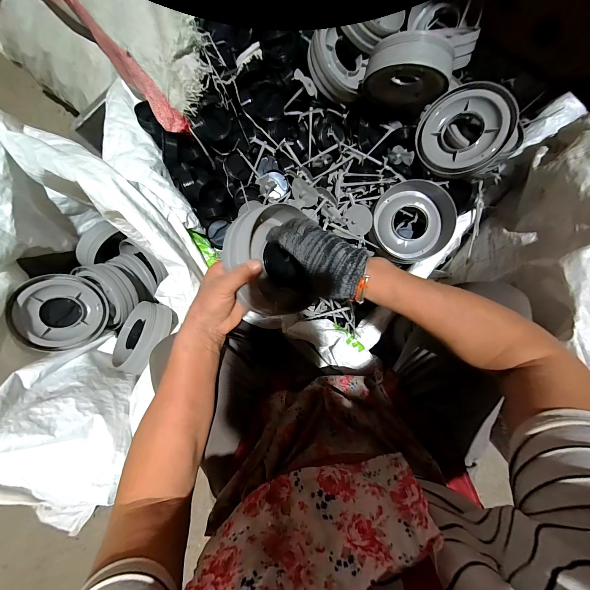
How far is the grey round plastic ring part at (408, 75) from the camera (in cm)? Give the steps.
Endpoints: (365, 70), (453, 70)
Physical size ~ 17.5 cm
Apparent size = 453 - 365 = 88 px
Focal length ~ 260 px
Distance from the camera = focal length * physical size / apparent size = 260 * 17.5 / 88 = 51.7 cm
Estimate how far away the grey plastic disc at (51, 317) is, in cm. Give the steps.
Endpoints: (5, 313), (109, 313)
Physical size ~ 22.9 cm
Apparent size = 109 - 5 = 104 px
Distance from the camera = focal length * physical size / apparent size = 260 * 22.9 / 104 = 57.2 cm
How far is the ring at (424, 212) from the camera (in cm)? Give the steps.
Endpoints: (372, 221), (456, 221)
Physical size ~ 17.9 cm
Apparent size = 456 - 372 = 84 px
Distance from the camera = focal length * physical size / apparent size = 260 * 17.9 / 84 = 55.4 cm
